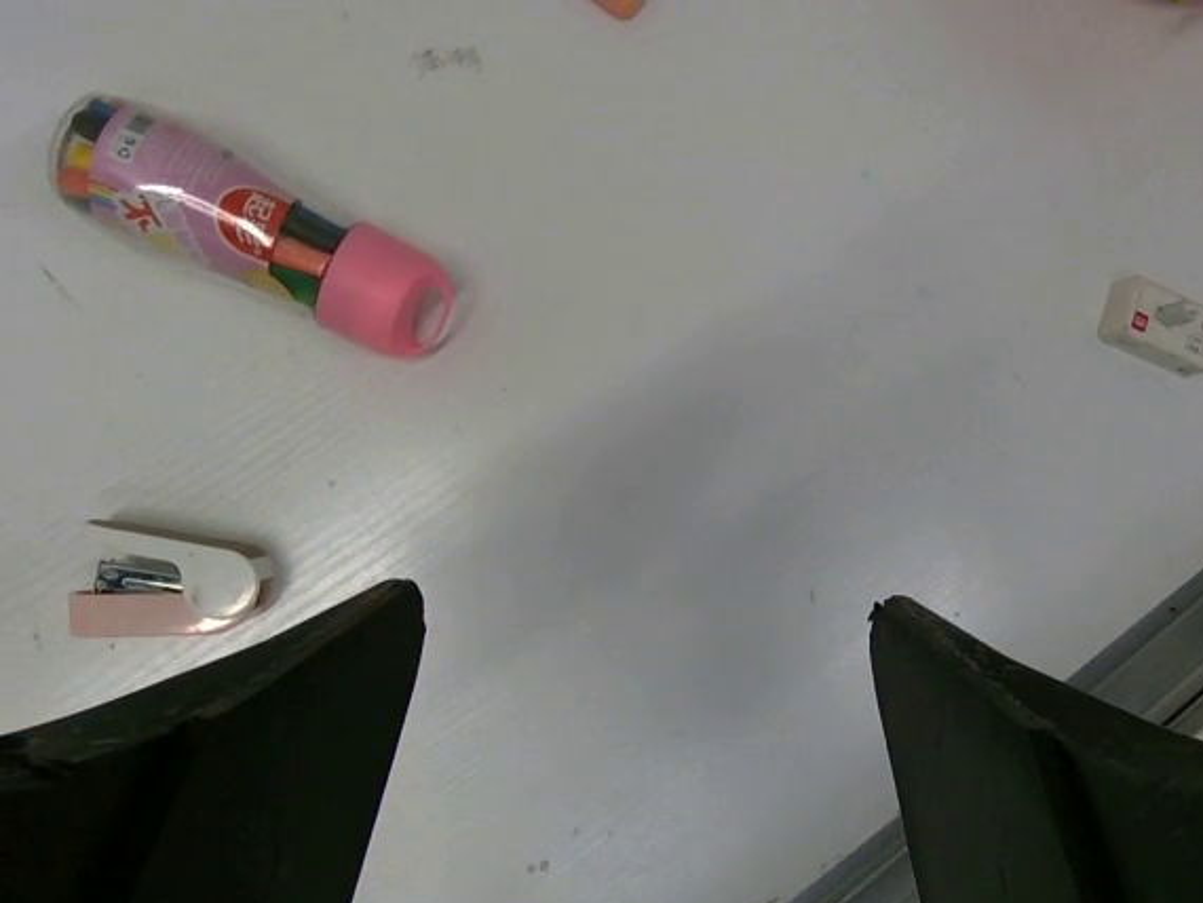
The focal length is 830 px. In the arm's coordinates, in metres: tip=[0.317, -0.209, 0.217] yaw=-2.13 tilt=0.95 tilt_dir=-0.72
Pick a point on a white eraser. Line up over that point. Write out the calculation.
White eraser: at (1155, 325)
Spot straight below the gripper: (557, 576)
Error right in the image ≈ 0.281 m
Error up in the image ≈ 0.122 m
Image right, in the arm's axes = (cos(yaw), sin(yaw)) = (cos(-2.13), sin(-2.13)) = (-0.531, -0.848)
Image up, in the arm's axes = (-sin(yaw), cos(yaw)) = (0.848, -0.531)
Move = error right · image right + error up · image up = 0.281 · (-0.531, -0.848) + 0.122 · (0.848, -0.531) = (-0.046, -0.303) m
Goal = tip + move = (0.317, -0.209) + (-0.046, -0.303) = (0.271, -0.512) m
Length of the move = √((-0.046)² + (-0.303)²) = 0.306 m
Lined up to begin with (within 0.02 m)? 0.306 ≥ 0.02, so no
